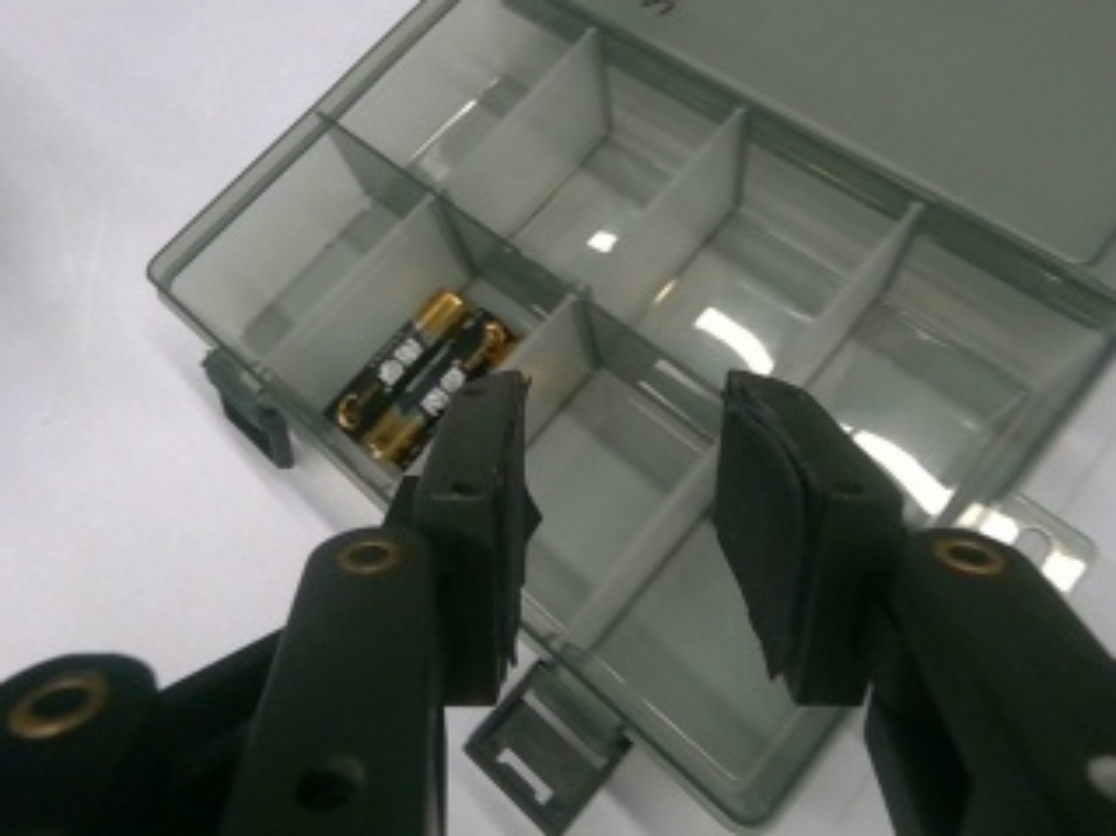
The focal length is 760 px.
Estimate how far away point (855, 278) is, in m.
0.165
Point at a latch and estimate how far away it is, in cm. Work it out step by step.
Location: (551, 743)
Opposite edges: (508, 794), (592, 700)
Span in the image = sqrt((592 - 508)^2 + (794 - 700)^2) = 126 px
True span: about 2.6 cm
Distance from the camera = focal length * true span / span in the image = 760 * 2.6 / 126 = 15.7 cm
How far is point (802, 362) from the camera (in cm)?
17.3
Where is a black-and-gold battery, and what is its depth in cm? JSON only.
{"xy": [358, 407], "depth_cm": 20.4}
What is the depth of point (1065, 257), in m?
0.190
